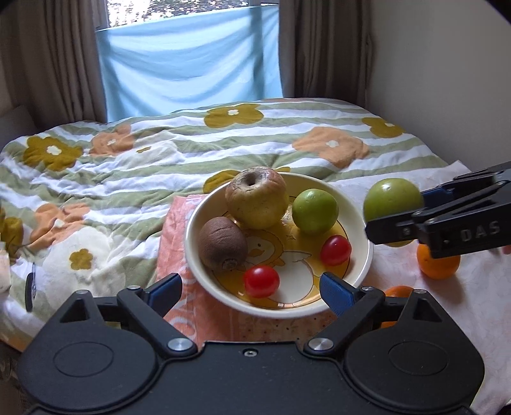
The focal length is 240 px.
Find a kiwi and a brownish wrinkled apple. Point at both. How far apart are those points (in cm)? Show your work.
Kiwi: at (222, 242), depth ≈ 22.6 cm
Brownish wrinkled apple: at (256, 196), depth ≈ 24.1 cm
Offset in the image plane ≈ 5.6 cm
Depth offset = 24.1 − 22.6 = 1.5 cm
Distance = √(offset in the image plane² + depth offset²) = √(5.6² + 1.5²) = 5.8 cm
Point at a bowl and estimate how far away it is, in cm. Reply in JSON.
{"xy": [281, 247], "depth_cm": 26.3}
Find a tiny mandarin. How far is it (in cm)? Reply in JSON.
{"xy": [440, 268], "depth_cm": 19.6}
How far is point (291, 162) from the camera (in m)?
0.729
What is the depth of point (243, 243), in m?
0.233
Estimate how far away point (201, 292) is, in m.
0.228
